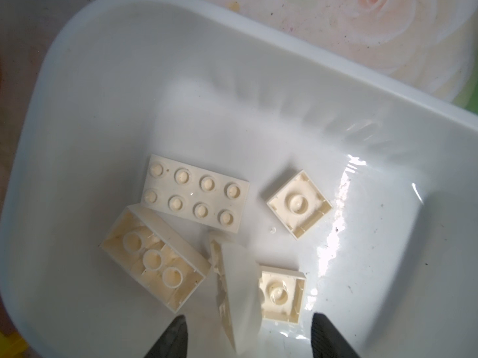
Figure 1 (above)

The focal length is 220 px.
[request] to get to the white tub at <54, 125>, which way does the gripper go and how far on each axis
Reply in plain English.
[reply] In the tool frame, the white tub at <54, 125> is offset from the fingertips by 9 cm left, 7 cm up and 4 cm forward.
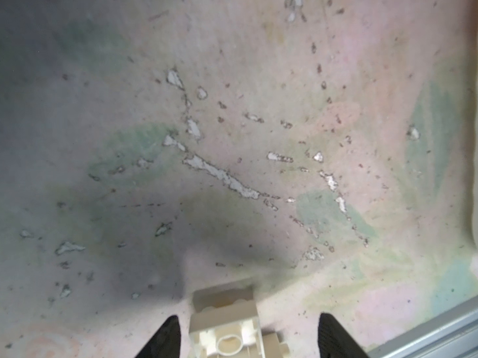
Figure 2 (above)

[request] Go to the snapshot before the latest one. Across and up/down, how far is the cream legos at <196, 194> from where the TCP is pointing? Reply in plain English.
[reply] Getting the TCP in line with the cream legos at <196, 194> takes 3 cm left and 3 cm up.
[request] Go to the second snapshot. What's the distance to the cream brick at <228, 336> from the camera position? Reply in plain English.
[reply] Looking through the camera, the cream brick at <228, 336> is about 10 cm away.
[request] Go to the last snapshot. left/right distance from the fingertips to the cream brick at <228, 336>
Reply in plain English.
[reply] Taken left-right from the claw, the cream brick at <228, 336> is located 1 cm left.
